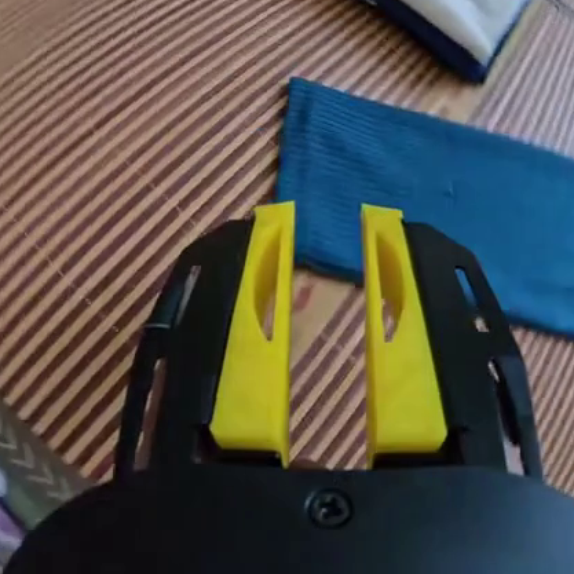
Query: I'd like to know the distance between the spot at (314,25) and the spot at (353,48). I need it in m. Number only.
Result: 0.038
Query: How far away does the spot at (18,108) sit from the point where this was shot? I need it in m. Number only.
Result: 0.211
Query: Estimate the distance from the camera to the spot at (314,25). I need it in m. Number only.
Result: 0.268
Query: what is distance of the spot at (529,183) to the camera
I need it in m. Number only.
Result: 0.273
Query: Check whether the distance from the camera to the spot at (21,106) exceeds 0.5 meters.
Result: No
